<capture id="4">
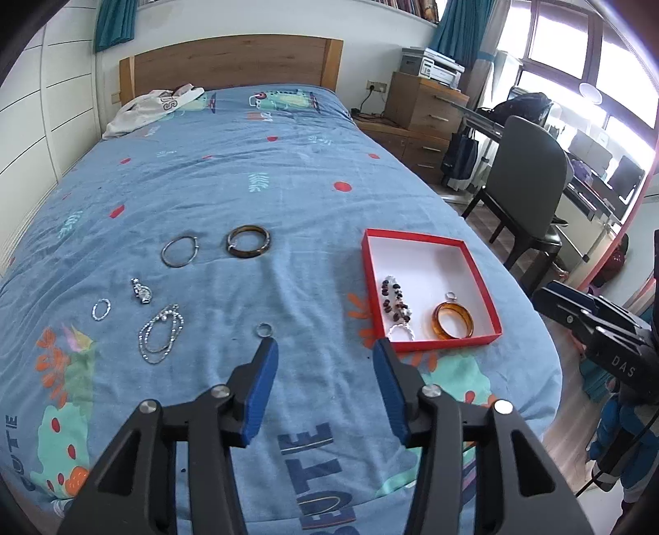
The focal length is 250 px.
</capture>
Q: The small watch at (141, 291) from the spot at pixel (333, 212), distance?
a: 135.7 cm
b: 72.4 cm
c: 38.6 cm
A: c
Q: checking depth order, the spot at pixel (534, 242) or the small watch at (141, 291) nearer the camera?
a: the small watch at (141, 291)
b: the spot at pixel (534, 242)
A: a
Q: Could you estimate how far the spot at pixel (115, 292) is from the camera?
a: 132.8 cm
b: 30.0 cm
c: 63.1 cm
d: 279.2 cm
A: b
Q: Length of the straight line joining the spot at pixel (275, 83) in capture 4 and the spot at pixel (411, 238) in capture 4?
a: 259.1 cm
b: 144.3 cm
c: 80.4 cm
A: b
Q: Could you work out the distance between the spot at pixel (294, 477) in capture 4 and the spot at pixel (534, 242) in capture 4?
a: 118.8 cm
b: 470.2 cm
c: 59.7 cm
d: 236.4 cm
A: a
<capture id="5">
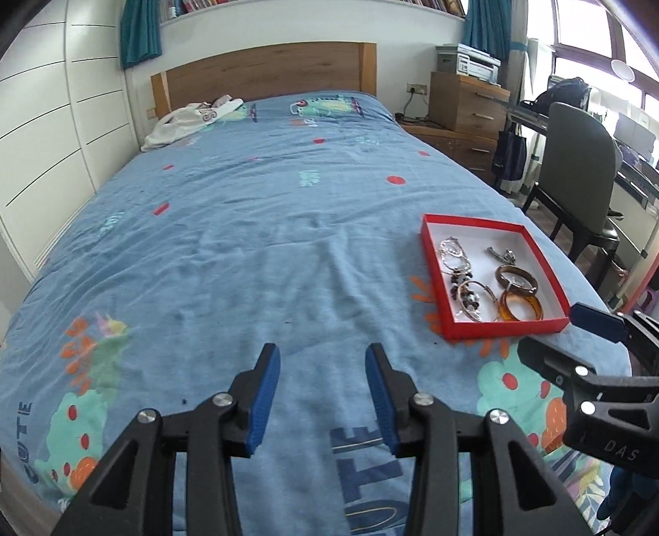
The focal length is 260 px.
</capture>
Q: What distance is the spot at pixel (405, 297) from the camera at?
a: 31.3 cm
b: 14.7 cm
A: a
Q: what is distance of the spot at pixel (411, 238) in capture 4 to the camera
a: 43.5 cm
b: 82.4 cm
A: a
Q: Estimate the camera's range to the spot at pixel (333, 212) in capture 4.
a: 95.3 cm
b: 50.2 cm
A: b
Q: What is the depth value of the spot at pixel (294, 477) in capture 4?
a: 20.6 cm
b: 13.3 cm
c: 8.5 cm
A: a
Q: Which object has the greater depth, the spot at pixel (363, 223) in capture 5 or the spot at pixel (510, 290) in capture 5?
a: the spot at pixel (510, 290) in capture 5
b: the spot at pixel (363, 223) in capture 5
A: b
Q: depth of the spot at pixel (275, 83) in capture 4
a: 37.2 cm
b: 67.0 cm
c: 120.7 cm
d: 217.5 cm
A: c
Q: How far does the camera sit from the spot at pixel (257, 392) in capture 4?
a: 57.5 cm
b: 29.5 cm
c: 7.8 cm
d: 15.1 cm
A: c
